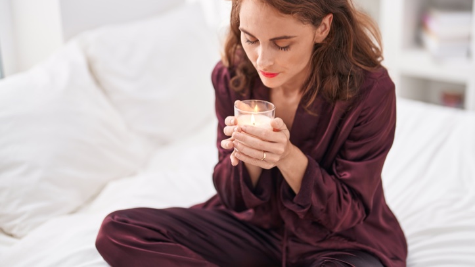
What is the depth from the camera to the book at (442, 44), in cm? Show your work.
Edges: (421, 39), (469, 50)
Physical span parallel to the image plane ≈ 22.9 cm
Span in the image = √((469 − 421)² + (50 − 39)²) = 49 px
Focal length ≈ 590 px
Distance from the camera = focal length × physical span ÷ span in the image = 590 × 22.9 ÷ 49 = 275.7 cm
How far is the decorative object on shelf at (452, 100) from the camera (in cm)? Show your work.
Edges: (440, 99), (463, 99)
Physical span parallel to the image plane ≈ 11.5 cm
Span in the image = 463 − 440 = 23 px
Distance from the camera = focal length × physical span ÷ span in the image = 590 × 11.5 ÷ 23 = 295.0 cm
